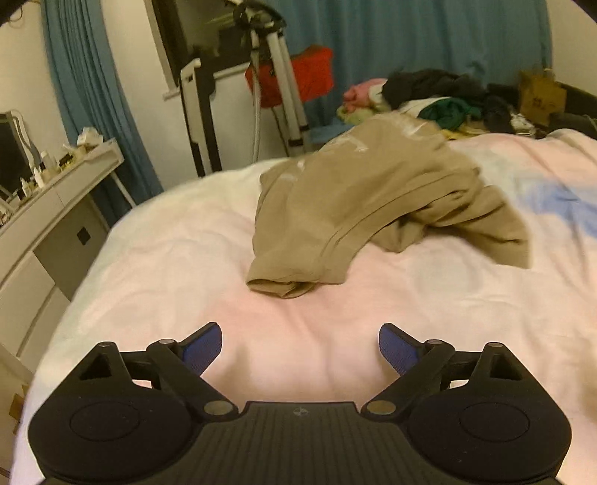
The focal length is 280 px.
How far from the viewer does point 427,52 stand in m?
1.026

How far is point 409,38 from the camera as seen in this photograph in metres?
0.986

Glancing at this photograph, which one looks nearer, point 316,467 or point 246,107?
point 316,467

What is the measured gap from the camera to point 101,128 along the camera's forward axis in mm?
1186

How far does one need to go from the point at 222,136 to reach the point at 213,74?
0.379 metres

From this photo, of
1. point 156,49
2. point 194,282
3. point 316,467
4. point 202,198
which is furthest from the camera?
point 156,49

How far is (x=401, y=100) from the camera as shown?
3.106 feet

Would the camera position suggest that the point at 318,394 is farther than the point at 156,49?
No

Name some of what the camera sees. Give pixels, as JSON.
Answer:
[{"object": "crumpled tan garment", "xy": [373, 202]}, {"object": "white dresser", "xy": [45, 209]}]

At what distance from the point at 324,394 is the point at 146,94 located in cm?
176.0

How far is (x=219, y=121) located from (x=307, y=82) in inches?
26.11

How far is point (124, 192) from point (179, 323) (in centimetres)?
166.1

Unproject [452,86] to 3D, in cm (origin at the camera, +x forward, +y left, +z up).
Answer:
(84.0, -58.5, 68.9)

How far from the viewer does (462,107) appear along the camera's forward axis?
32.31 inches

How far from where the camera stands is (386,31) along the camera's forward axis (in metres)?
0.966

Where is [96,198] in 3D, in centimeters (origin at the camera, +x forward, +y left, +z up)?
(140.6, 138.8, 39.7)

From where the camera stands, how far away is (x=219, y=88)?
4.132 feet

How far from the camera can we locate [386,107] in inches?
39.68
